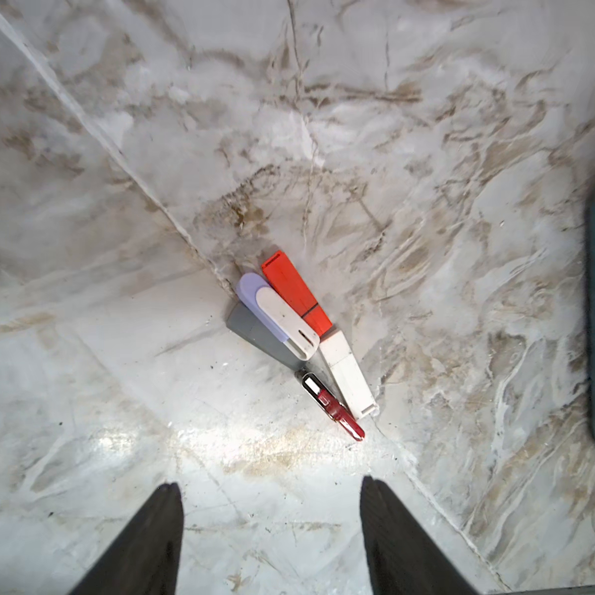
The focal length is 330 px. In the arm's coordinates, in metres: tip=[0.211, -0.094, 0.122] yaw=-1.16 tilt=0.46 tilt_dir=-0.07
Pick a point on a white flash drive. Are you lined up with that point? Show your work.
White flash drive: pixel (336, 352)
Going straight down, the gripper lands at: (232, 382)
Gap right in the picture ≈ 0.064 m
Gap up in the picture ≈ 0.016 m
Picture right, in the arm's axes = (cos(yaw), sin(yaw)) = (cos(-1.16), sin(-1.16)) = (0.399, -0.917)
Picture up, in the arm's axes = (-sin(yaw), cos(yaw)) = (0.917, 0.399)
Move = gap right × picture right + gap up × picture up = 0.064 × (0.399, -0.917) + 0.016 × (0.917, 0.399) = (0.040, -0.052) m
Target = tip + move = (0.211, -0.094) + (0.040, -0.052) = (0.251, -0.146) m
Length of the move = √(0.040² + (-0.052)²) = 0.066 m
Lined up (within 0.02 m)? 0.066 ≥ 0.02, so no
